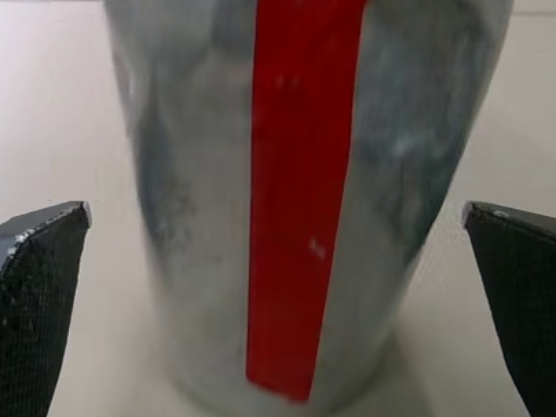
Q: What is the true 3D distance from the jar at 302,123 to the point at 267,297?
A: 2.9 cm
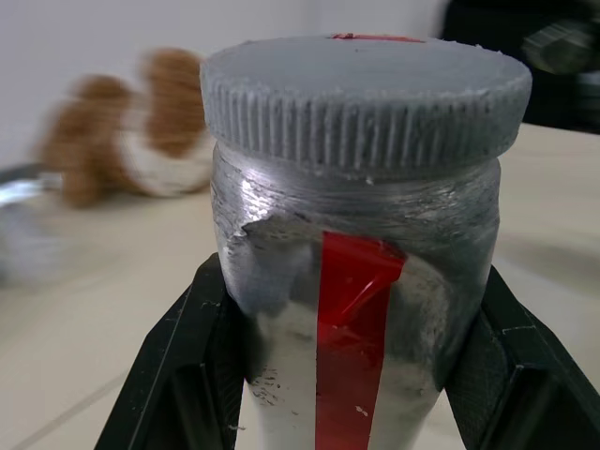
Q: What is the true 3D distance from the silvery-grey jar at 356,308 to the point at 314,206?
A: 1.7 cm
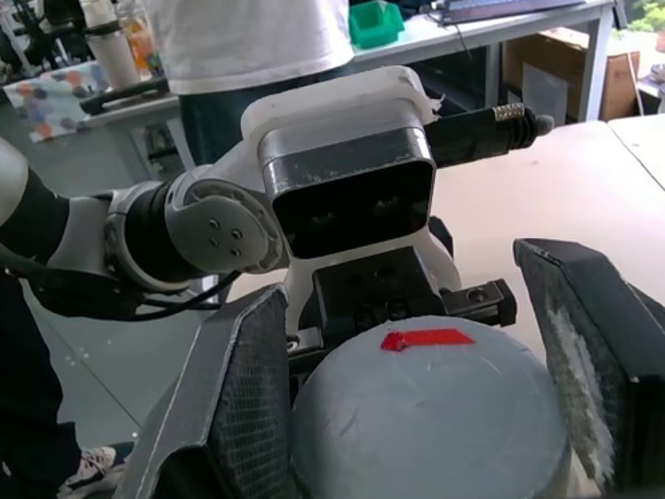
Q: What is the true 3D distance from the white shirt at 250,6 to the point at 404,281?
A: 91.3 cm
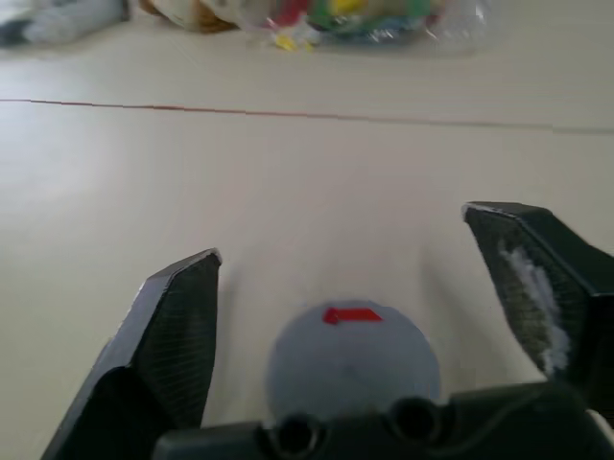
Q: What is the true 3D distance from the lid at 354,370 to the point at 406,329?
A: 1.7 cm
